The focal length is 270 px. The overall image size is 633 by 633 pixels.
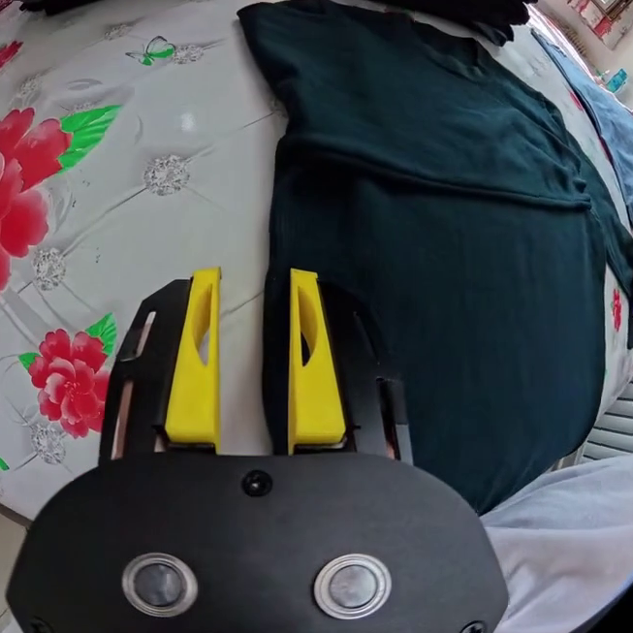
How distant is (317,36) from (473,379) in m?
0.388

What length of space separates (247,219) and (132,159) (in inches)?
4.67

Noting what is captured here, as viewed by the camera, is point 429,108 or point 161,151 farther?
point 429,108

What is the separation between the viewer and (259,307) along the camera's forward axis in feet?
0.655

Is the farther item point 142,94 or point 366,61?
point 366,61

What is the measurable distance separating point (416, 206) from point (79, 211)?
299mm

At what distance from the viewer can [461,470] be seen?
9.53 inches

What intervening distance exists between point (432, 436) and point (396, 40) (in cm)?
46.1

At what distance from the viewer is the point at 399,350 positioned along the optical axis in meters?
0.223

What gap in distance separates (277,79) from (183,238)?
0.583ft

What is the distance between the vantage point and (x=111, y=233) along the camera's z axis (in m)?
0.166

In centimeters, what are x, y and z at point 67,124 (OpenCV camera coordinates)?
(-23.8, -18.1, 14.3)

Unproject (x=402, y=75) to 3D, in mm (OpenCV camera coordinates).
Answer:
(115, -263, 226)

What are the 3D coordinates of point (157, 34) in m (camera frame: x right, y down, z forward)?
(-0.170, -0.326, 0.164)

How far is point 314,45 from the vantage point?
0.193 metres

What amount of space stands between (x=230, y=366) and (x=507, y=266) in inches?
11.67

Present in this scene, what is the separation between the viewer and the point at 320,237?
204mm

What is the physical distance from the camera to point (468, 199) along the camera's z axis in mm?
250

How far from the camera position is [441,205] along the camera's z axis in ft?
0.784

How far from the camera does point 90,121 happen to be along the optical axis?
5.97 inches
